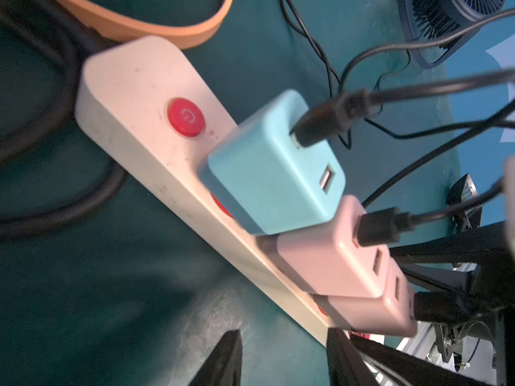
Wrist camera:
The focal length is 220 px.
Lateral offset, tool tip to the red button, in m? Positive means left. 0.042
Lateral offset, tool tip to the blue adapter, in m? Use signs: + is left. 0.005
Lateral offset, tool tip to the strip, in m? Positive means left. 0.055
